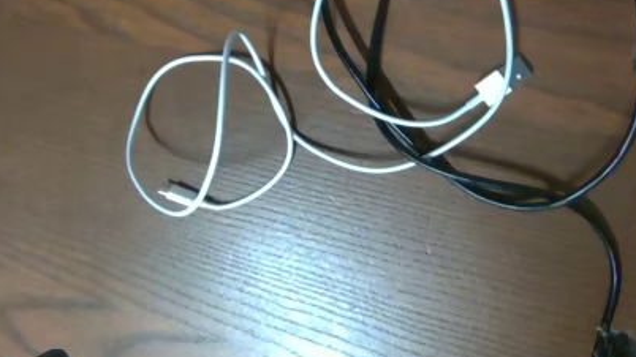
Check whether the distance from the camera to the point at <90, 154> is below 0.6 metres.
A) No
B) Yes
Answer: B
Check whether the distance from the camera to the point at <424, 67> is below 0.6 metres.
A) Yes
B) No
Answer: A
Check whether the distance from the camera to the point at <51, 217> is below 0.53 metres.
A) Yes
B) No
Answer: A
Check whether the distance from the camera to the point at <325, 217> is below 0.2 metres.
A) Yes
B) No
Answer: B
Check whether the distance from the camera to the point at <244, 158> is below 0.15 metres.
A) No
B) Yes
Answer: A
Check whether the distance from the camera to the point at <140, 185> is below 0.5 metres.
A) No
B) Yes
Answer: B
